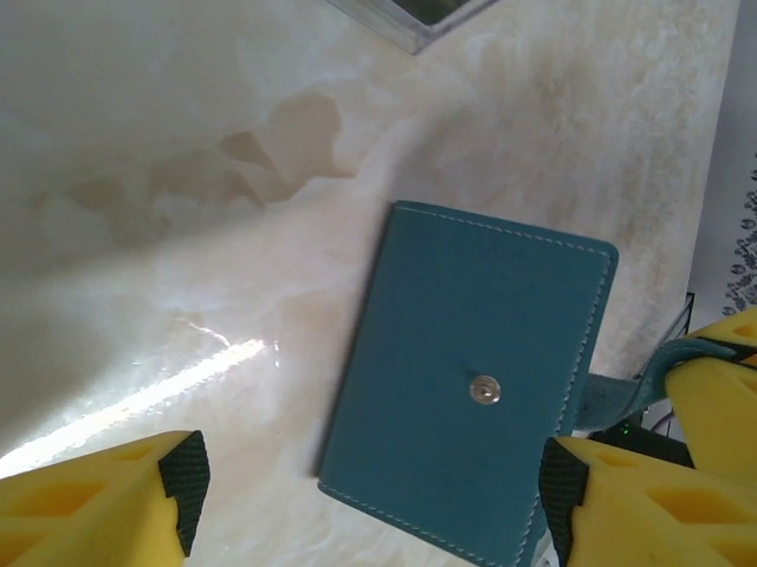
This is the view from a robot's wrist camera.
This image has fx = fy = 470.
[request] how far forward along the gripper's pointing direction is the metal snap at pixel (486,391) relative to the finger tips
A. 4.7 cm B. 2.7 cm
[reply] A.
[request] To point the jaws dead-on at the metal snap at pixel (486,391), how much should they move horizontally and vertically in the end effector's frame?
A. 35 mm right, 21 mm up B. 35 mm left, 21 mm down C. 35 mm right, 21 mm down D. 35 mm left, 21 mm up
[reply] C.
